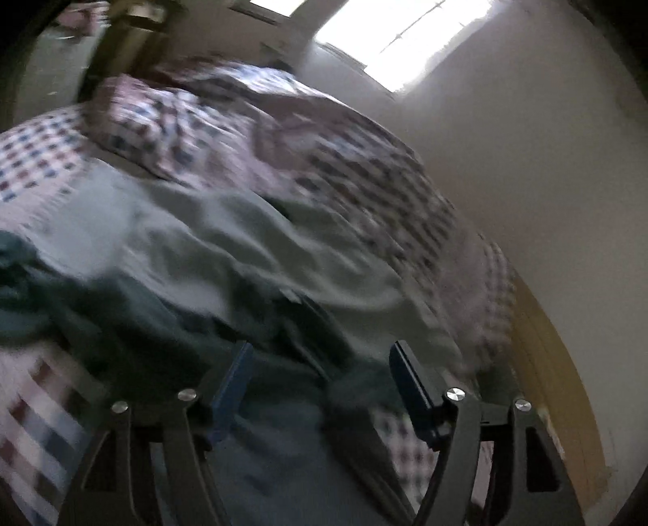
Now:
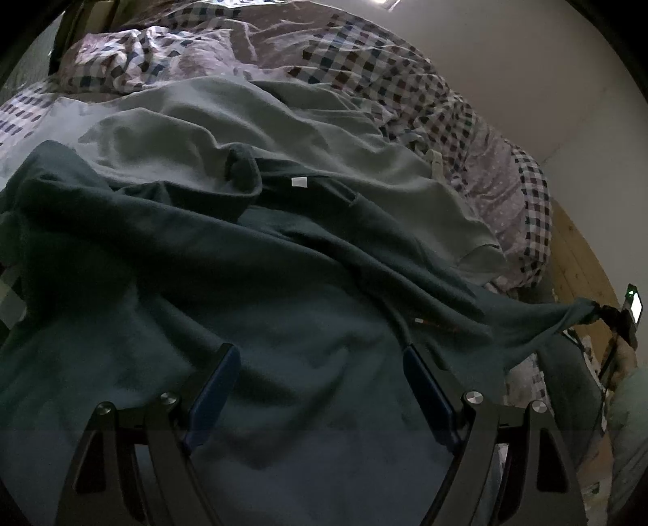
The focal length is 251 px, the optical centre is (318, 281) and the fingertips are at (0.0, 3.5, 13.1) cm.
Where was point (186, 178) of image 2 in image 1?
[218, 300]
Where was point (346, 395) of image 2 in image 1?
[320, 463]
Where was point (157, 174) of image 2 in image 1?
[197, 296]
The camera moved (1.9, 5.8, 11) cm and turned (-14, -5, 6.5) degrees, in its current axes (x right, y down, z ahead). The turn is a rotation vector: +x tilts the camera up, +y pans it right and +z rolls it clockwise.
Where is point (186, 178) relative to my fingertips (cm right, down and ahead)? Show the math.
In image 1: (218, 300)
Lens distortion: too large to triangulate
Depth by eye ≈ 19.9 cm
Right of the camera ≈ -12.5 cm
Down from the camera ≈ -9.7 cm
Offset = (right, down, depth) - fingertips = (-12.5, -9.7, 19.9) - (0.0, 3.5, 13.1) = (-12.5, -13.2, 6.8) cm
Between the fingers? no
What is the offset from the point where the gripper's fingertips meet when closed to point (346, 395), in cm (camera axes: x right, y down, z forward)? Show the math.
In image 1: (320, 463)
Lens distortion: too large to triangulate
Depth by eye ≈ 17.2 cm
Right of the camera ≈ 2.0 cm
Down from the camera ≈ 8.6 cm
Offset = (right, down, depth) - fingertips = (2.0, 8.6, 17.2) - (0.0, 3.5, 13.1) = (2.0, 5.1, 4.1) cm
Between the fingers? no
